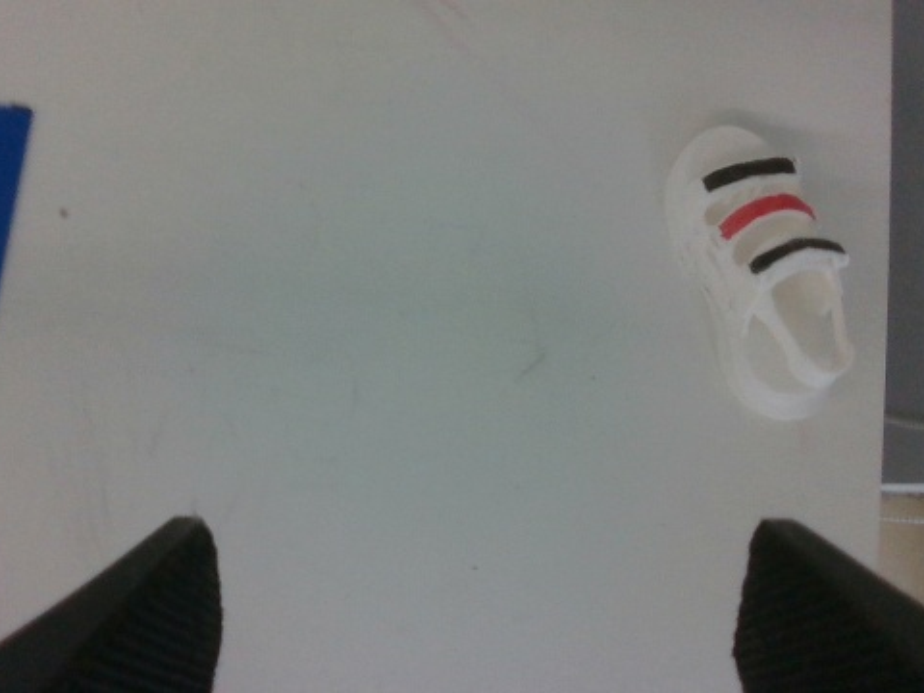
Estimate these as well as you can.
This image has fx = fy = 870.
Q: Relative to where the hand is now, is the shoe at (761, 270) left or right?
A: For the shoe at (761, 270), it's right.
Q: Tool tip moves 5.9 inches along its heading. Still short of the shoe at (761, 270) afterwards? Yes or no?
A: yes
